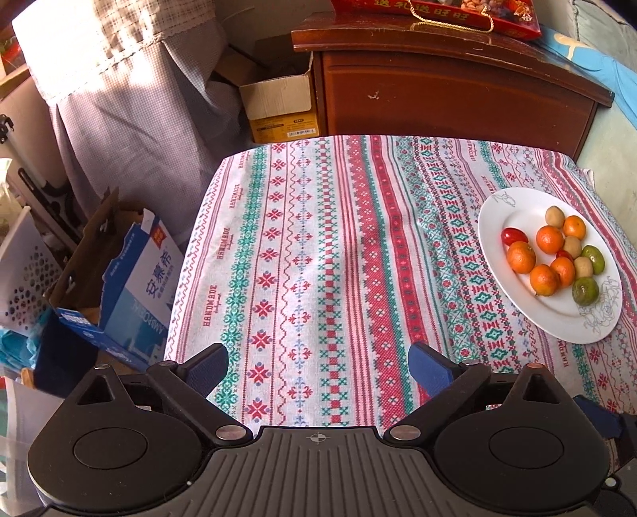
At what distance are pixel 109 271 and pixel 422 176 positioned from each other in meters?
0.439

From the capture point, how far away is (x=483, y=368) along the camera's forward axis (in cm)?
8.8

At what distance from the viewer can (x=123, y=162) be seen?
407mm

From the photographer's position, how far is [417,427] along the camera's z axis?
6.3cm

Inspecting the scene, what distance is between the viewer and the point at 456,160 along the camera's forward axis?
13.41 inches

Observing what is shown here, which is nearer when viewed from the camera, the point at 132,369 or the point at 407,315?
the point at 407,315

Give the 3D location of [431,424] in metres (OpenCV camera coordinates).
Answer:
(0.028, 0.037, 0.064)

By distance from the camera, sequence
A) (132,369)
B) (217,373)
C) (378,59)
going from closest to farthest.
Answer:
1. (217,373)
2. (378,59)
3. (132,369)

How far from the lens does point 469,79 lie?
0.940 feet

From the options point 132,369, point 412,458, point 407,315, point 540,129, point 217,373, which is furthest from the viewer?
point 132,369

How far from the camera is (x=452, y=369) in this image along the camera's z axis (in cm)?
9.7

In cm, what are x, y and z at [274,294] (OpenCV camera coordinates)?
(-4.0, 1.7, 25.6)

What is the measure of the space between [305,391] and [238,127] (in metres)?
0.489

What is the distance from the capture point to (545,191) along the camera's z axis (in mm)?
313

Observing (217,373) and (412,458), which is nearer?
(412,458)

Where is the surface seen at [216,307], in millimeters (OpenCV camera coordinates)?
(-91, 29, 250)

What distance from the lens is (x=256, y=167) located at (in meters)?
0.355

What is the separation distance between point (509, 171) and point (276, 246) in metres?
0.328

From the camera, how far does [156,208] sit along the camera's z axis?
497 mm

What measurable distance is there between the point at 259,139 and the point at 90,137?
1.061 feet

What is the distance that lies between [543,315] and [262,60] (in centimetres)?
78.6

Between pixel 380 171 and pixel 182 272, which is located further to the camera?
pixel 380 171

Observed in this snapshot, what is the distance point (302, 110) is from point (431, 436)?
0.522m
